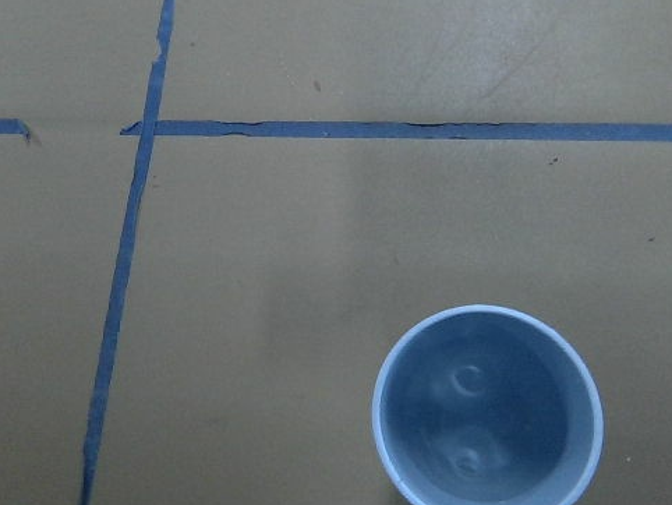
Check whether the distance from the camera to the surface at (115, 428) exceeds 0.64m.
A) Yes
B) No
B
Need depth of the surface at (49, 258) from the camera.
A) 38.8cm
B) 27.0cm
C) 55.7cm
A
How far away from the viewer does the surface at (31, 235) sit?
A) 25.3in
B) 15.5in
B
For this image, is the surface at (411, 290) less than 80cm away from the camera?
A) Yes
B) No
A
